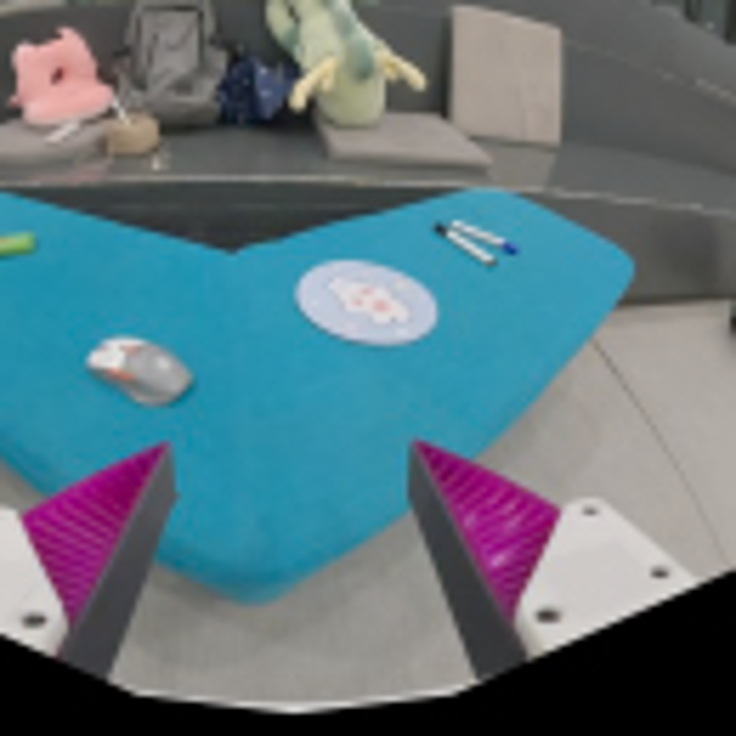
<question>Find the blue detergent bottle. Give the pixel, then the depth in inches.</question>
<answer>There isn't a blue detergent bottle in this view.</answer>
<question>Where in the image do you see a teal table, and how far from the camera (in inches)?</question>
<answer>(2, 314), 21 inches</answer>
